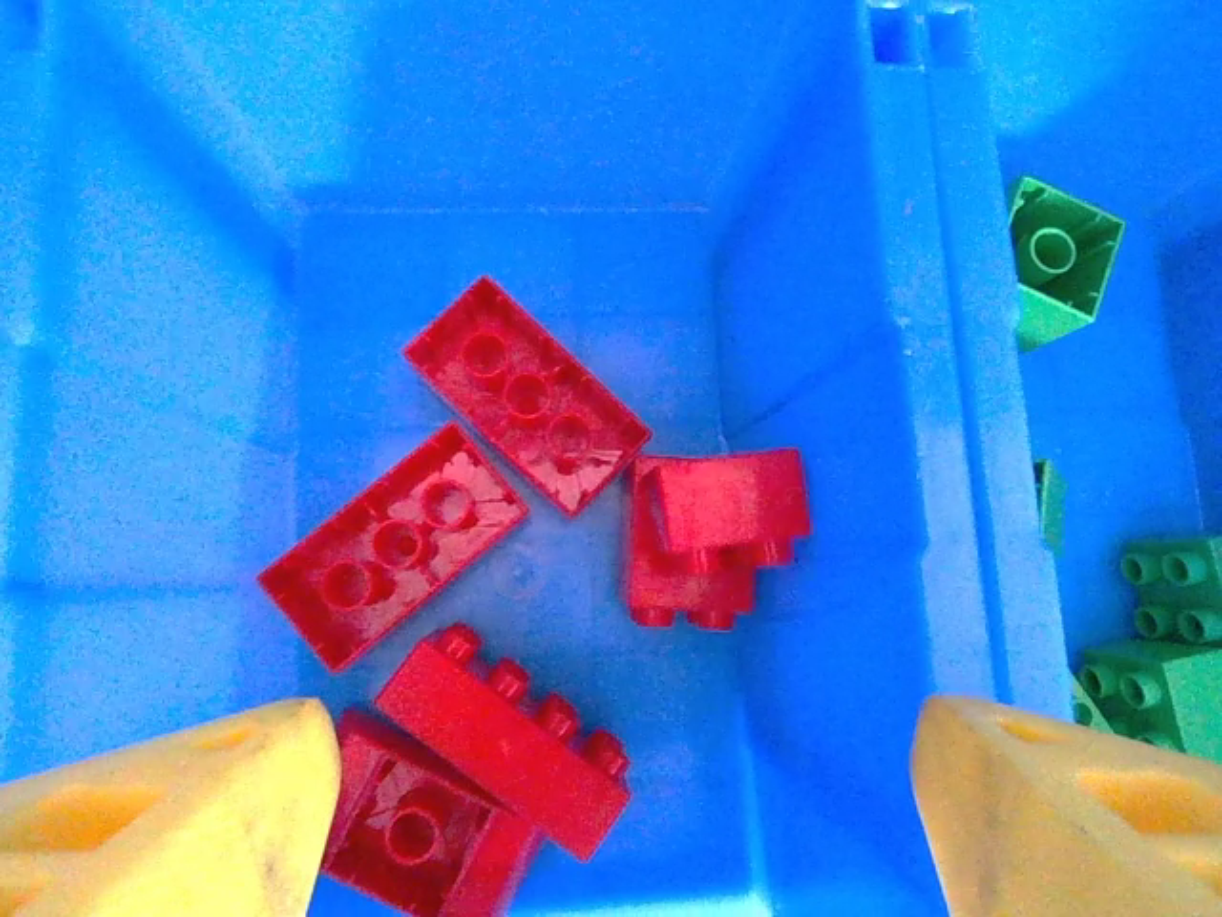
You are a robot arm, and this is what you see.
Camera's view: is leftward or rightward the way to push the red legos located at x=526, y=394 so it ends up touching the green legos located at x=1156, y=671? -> rightward
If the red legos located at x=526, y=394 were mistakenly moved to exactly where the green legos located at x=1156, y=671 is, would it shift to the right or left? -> right
